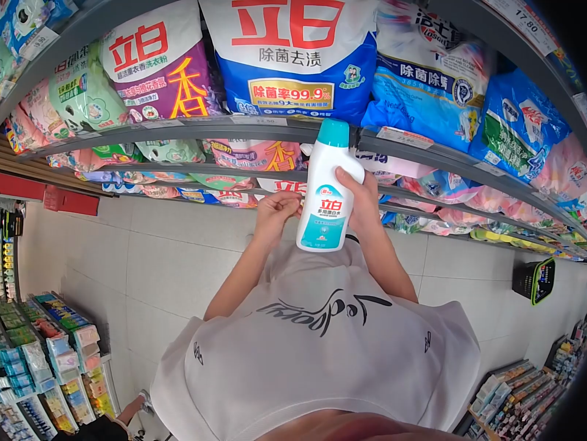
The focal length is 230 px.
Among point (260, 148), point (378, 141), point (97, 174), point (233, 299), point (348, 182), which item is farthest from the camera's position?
point (97, 174)

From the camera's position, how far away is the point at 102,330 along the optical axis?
5.293 feet

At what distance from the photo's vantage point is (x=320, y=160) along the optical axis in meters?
0.341

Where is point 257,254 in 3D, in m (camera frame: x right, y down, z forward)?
(-0.072, 0.068, 0.443)

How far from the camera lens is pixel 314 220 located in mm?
394

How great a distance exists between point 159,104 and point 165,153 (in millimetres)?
370

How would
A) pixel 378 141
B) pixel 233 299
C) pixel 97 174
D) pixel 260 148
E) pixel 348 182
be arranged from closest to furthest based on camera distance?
pixel 348 182 → pixel 378 141 → pixel 233 299 → pixel 260 148 → pixel 97 174

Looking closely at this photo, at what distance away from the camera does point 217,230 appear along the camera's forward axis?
1573 mm

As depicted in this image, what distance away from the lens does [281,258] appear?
58.6cm

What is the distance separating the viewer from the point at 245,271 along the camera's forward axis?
0.441m

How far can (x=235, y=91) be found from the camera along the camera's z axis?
305 millimetres

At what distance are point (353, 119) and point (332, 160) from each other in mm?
85

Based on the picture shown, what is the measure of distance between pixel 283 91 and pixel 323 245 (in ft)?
0.921

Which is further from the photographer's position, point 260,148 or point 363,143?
point 260,148

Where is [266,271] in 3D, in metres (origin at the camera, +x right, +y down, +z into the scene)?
(-0.070, 0.131, 0.570)

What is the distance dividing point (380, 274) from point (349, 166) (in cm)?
20.3

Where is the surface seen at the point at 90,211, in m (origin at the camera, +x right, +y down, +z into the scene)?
(-2.090, -0.116, 1.635)

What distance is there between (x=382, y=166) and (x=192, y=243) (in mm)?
1578

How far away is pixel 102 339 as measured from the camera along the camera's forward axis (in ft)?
5.283

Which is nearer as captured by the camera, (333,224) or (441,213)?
(333,224)

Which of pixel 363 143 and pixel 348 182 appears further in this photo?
pixel 363 143

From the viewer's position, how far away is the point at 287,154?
58.9 cm

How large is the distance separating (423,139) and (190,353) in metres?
0.481
